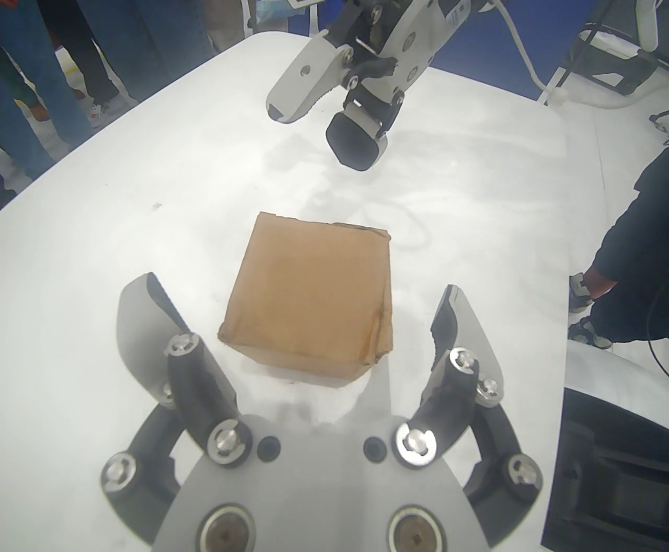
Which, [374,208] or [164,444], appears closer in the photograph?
[164,444]

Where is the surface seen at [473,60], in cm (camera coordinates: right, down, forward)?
(30.7, -44.4, 48.2)

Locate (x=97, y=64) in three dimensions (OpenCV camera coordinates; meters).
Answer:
(-1.265, -1.171, 1.238)

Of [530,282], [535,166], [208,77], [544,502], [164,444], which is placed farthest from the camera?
[208,77]

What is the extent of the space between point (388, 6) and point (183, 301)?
248 mm

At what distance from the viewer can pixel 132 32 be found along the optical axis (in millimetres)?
705

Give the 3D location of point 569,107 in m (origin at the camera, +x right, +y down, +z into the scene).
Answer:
(1.825, -1.254, 1.684)

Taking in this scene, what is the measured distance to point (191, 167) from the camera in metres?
0.294

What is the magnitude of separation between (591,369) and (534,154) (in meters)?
0.525

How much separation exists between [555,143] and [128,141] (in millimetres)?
596

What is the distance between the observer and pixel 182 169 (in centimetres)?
29.1

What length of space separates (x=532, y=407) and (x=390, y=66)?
0.855ft

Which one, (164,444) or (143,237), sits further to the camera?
(143,237)

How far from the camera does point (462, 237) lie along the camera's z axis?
0.838ft

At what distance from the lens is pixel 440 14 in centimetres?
13.7

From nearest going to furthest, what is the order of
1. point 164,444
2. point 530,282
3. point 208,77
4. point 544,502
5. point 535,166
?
1. point 164,444
2. point 544,502
3. point 530,282
4. point 535,166
5. point 208,77

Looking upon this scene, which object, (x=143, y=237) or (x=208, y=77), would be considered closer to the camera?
(x=143, y=237)

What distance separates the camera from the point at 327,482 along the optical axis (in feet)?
0.166

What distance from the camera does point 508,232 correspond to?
0.260m

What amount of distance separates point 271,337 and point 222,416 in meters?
0.058

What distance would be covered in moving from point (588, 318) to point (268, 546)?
4.106 ft

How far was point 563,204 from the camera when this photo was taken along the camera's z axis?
0.926 feet

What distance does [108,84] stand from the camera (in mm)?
1353
